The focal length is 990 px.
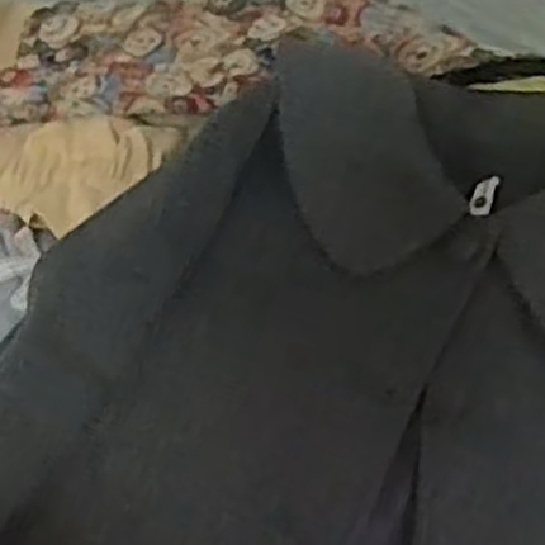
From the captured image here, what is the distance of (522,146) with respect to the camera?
0.750 meters

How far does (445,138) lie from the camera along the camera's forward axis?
2.505ft

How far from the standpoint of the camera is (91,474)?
1.883 ft

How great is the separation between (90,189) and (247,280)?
0.523ft

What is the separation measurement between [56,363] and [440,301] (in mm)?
255

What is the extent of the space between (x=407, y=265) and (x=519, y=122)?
17.3 centimetres

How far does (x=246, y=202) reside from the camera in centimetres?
66.9

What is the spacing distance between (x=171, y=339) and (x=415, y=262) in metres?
0.176

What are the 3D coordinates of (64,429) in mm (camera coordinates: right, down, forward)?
(-122, 92, 573)

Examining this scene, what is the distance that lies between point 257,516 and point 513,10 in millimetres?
797

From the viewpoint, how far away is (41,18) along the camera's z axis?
87.0 centimetres

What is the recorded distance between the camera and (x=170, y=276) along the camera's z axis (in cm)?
62.0

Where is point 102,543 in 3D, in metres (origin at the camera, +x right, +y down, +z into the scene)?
(-0.098, 0.155, 0.566)

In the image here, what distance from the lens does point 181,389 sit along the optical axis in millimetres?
591

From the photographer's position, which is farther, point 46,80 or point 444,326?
point 46,80

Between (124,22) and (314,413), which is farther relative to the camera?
(124,22)

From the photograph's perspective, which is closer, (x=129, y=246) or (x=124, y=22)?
(x=129, y=246)

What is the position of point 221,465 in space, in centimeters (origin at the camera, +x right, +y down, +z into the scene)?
(-3.0, 11.1, 57.1)

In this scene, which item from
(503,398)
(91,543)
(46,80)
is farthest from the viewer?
(46,80)

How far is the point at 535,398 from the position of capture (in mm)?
629

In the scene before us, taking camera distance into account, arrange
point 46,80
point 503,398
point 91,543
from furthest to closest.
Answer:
point 46,80, point 503,398, point 91,543

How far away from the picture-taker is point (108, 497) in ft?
1.874

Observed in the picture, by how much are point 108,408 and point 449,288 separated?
0.240m
